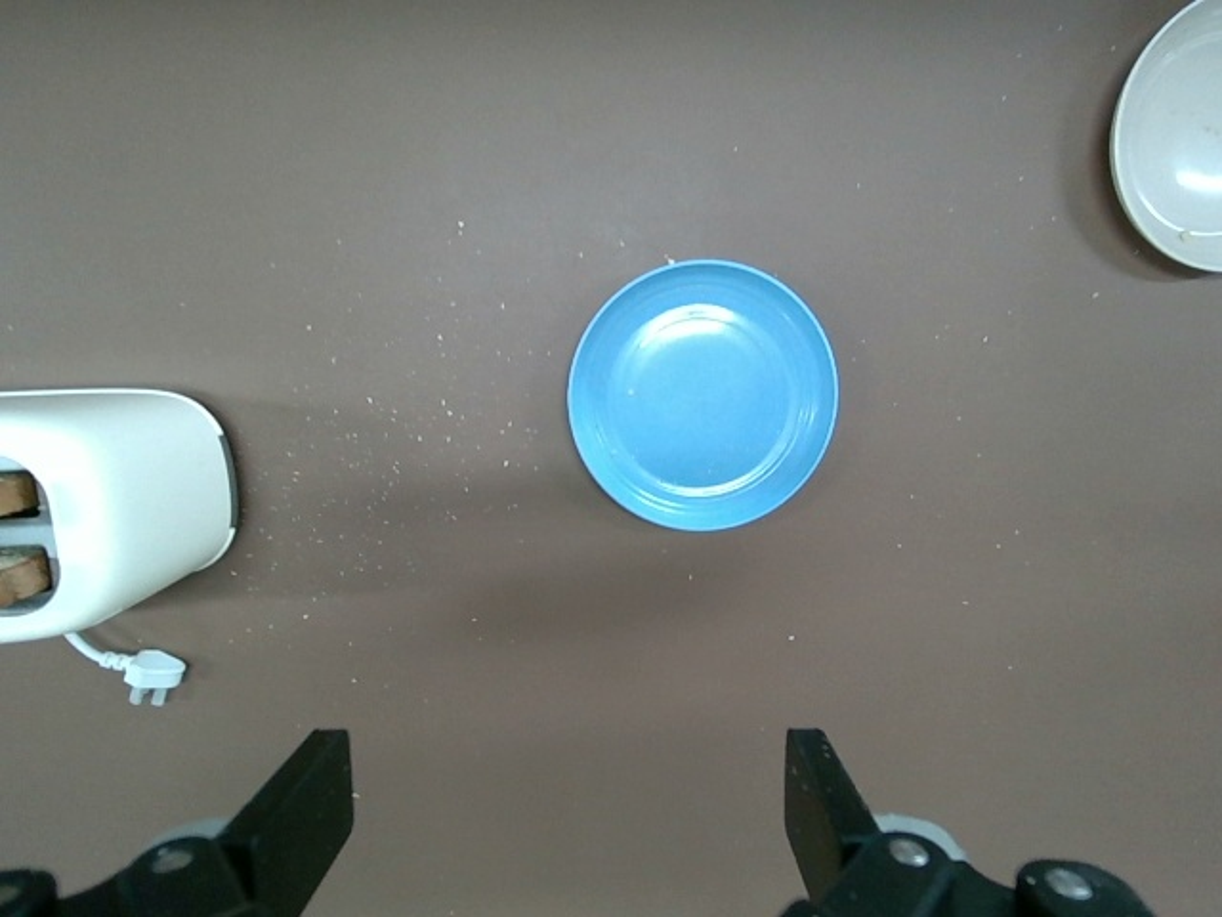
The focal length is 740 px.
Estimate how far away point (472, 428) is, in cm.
56.1
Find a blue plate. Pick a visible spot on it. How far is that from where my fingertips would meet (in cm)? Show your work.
Where the fingertips would meet: at (571, 746), depth ≈ 16.4 cm
Blue plate: at (701, 381), depth ≈ 55.8 cm
Forward = object depth - fingertip depth = 55.8 - 16.4 = 39.4 cm
Right of the fingertips ≈ 7.3 cm
Down from the fingertips ≈ -12.6 cm
Distance = √(forward² + right² + down²) = √(39.4² + 7.3² + (-12.6)²) = 42.0 cm
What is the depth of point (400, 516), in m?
0.568
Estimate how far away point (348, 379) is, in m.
0.548
